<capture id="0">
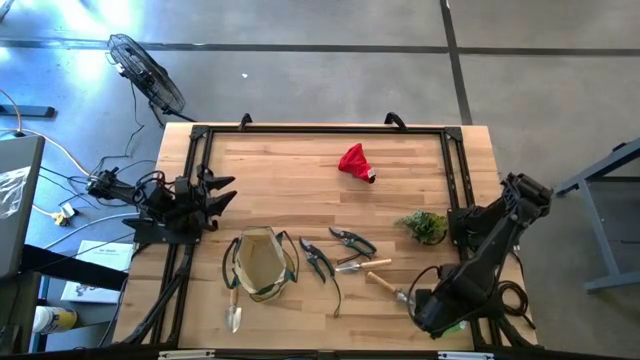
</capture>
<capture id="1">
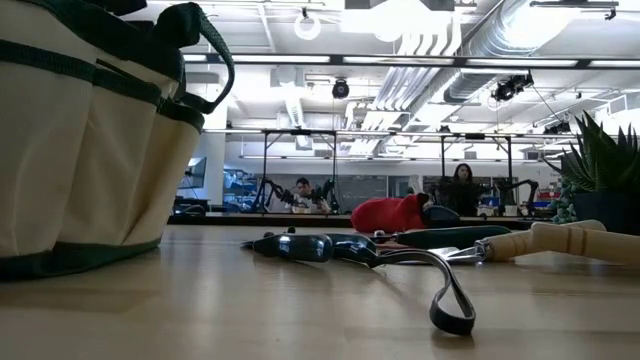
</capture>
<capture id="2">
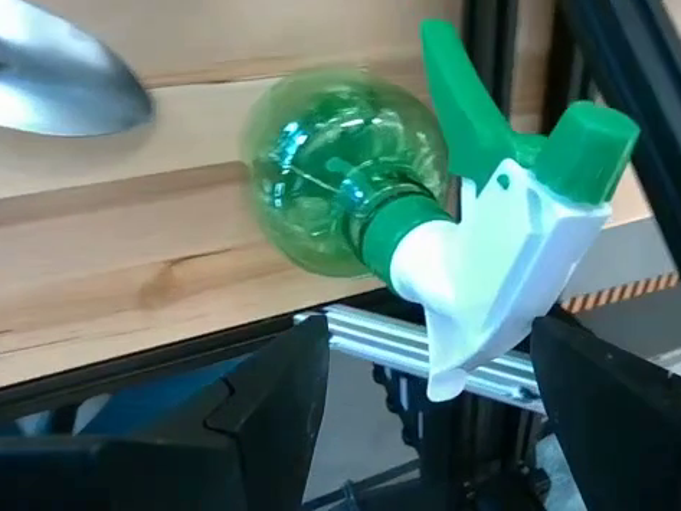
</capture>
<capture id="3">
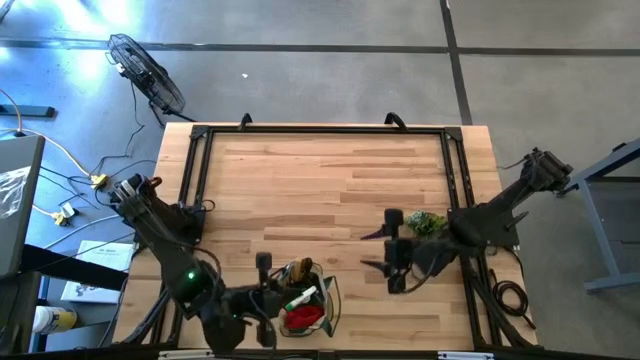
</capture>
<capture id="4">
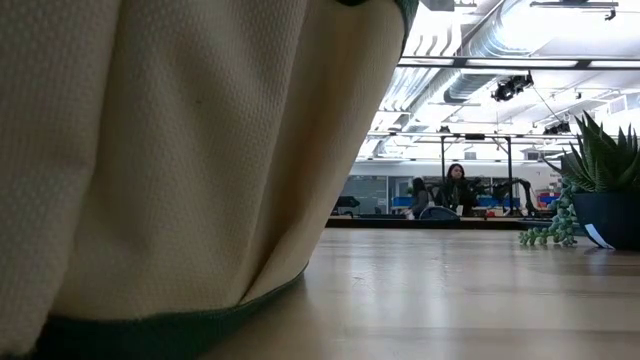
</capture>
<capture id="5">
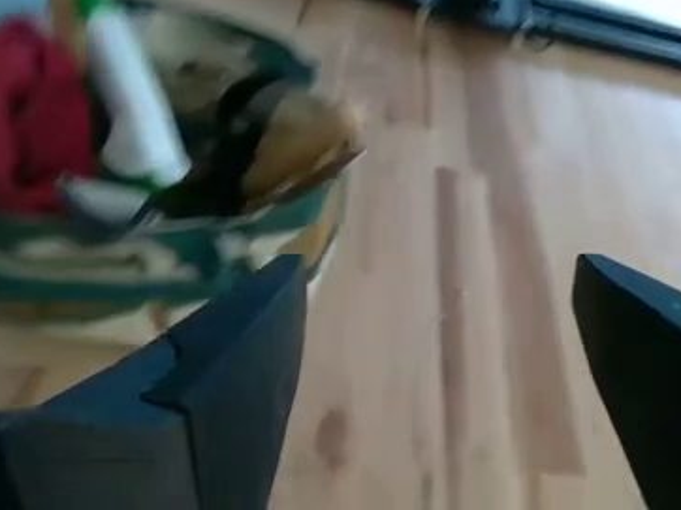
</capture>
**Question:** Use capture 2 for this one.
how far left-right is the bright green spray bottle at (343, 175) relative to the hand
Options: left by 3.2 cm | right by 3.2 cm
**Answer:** left by 3.2 cm

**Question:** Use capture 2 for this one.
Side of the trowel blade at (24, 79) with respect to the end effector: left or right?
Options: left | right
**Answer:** left

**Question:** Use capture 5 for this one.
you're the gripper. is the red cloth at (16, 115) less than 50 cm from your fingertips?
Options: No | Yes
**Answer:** Yes

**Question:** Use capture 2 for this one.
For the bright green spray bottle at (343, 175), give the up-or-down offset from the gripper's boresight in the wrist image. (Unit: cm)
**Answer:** Up by 1.8 cm

